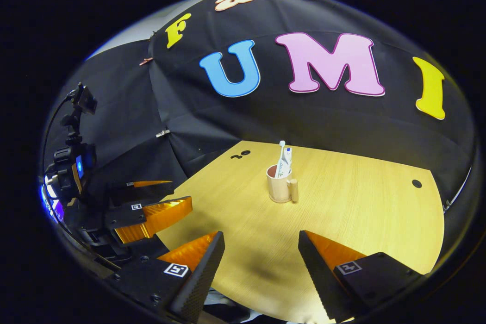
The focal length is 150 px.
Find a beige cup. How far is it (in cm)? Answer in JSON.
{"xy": [283, 185], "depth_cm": 44.0}
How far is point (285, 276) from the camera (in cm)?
26.0
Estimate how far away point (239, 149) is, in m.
0.888
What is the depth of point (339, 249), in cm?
9.4
